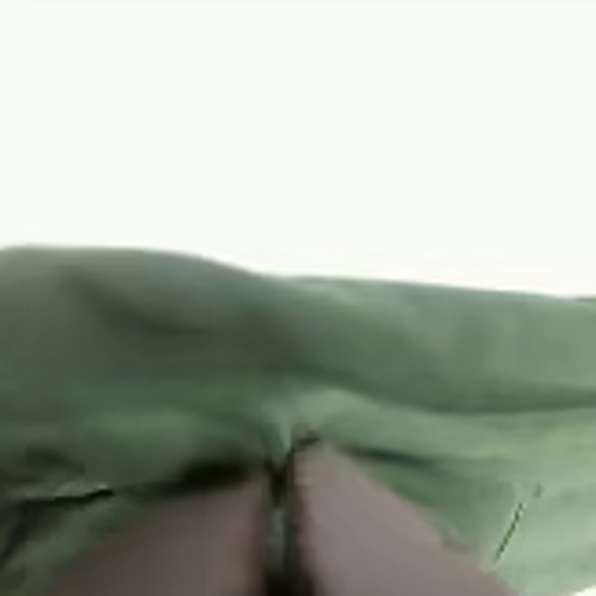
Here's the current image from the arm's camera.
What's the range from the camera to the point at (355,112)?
8.4 in
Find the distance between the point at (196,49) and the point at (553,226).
6.2 in
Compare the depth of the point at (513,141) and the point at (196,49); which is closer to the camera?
the point at (196,49)
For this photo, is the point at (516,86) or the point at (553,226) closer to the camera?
the point at (516,86)
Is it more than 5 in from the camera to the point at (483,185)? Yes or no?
yes
